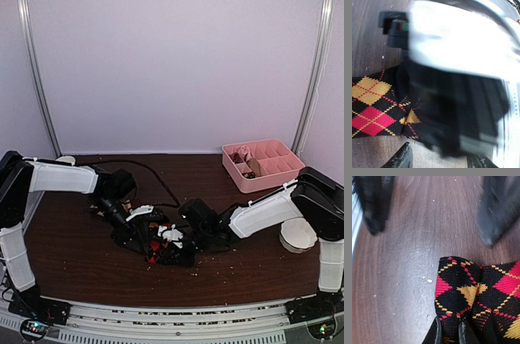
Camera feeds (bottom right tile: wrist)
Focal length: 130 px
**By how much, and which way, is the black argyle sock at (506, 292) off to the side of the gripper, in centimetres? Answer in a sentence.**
To line the gripper up with the black argyle sock at (506, 292), it needs to move 4.6 cm right.

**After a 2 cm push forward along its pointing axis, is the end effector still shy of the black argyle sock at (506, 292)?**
no

